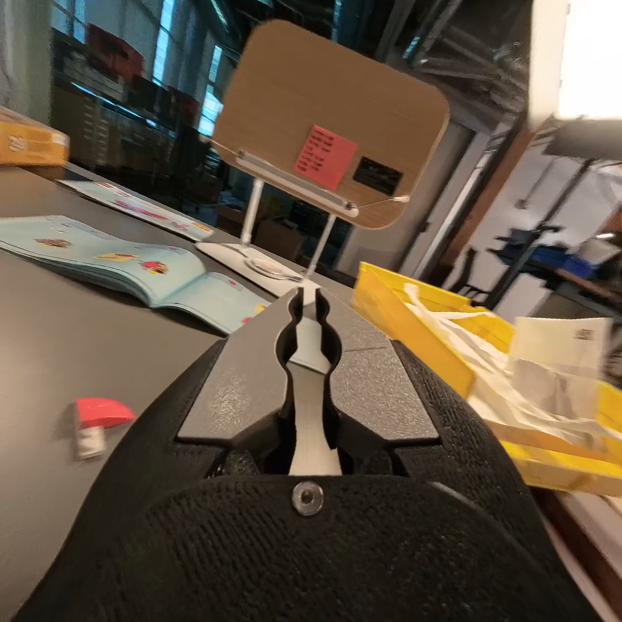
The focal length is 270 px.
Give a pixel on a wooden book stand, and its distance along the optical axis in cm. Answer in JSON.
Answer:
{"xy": [329, 127], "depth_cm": 42.8}

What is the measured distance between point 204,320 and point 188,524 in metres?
0.23

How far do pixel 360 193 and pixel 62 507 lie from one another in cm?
45.6

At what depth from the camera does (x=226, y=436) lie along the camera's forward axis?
0.211ft

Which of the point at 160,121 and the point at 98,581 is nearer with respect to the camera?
the point at 98,581

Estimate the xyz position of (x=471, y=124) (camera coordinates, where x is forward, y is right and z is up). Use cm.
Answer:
(340.4, 203.5, 235.6)

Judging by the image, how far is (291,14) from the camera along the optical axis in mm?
3736

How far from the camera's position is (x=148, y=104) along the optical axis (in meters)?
3.60

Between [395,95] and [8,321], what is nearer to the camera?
[8,321]

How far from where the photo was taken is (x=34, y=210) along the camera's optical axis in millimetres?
334

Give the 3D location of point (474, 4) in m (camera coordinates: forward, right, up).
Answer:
(2.509, 1.513, 2.841)

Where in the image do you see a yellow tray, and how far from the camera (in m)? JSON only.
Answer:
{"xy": [422, 339], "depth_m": 0.237}

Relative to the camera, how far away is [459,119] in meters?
3.40

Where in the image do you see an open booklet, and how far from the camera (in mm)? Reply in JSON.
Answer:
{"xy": [113, 260], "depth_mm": 272}

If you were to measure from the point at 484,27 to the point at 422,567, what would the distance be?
415.8 cm

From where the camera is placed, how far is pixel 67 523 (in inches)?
4.35

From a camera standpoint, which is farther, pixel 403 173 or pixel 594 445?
pixel 403 173

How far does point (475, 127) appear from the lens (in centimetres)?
341.1

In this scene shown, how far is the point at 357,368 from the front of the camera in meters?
0.08

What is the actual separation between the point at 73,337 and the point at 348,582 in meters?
0.24
